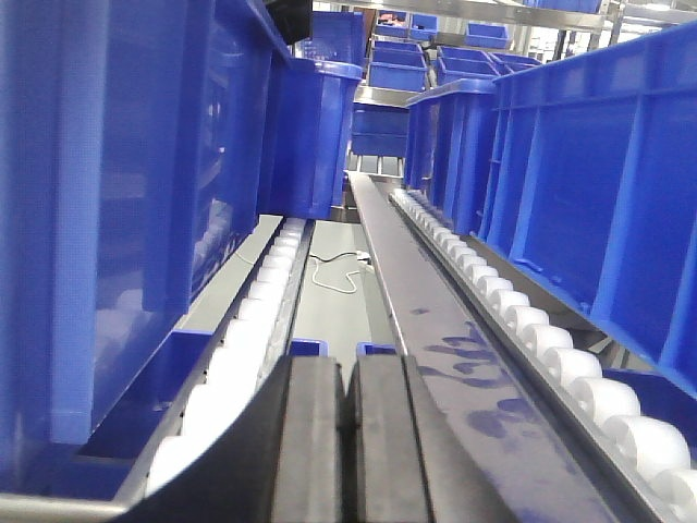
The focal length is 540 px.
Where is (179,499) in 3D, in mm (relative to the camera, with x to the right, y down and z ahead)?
(-18, 31, 63)

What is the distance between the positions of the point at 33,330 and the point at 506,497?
16.8 centimetres

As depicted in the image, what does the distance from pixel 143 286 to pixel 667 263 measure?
0.826ft

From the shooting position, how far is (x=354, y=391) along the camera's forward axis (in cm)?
8.9

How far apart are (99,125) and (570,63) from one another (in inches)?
12.55

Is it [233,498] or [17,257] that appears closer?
[233,498]

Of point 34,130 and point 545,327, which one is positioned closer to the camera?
point 34,130

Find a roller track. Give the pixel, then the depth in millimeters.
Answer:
(545, 339), 306 millimeters

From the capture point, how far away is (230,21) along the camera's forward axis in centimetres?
30.8

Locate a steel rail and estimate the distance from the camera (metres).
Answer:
(436, 317), 0.368 metres

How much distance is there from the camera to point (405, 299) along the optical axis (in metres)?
0.408

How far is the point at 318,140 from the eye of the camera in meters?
0.595

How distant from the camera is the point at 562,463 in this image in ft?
0.710

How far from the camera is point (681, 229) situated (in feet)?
0.879

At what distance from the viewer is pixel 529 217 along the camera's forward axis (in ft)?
1.313

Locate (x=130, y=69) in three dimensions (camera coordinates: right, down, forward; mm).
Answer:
(-68, -55, 177)

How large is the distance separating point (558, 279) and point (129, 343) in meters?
0.304

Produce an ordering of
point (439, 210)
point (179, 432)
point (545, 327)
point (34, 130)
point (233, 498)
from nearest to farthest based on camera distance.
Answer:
1. point (233, 498)
2. point (34, 130)
3. point (179, 432)
4. point (545, 327)
5. point (439, 210)

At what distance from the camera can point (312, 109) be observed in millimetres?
581
